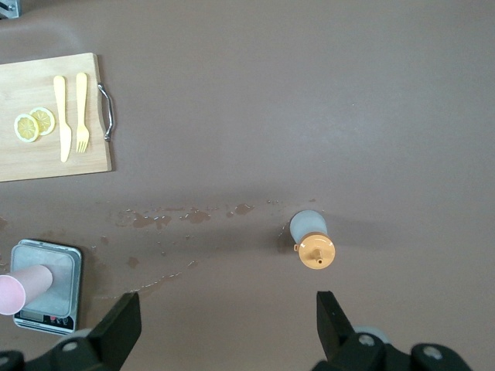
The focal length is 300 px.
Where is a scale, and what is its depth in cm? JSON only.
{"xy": [50, 313], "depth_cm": 64.0}
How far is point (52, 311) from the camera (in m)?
0.638
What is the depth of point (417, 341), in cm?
59.7
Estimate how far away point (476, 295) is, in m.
0.575
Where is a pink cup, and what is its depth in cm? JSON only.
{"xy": [21, 286], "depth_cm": 54.1}
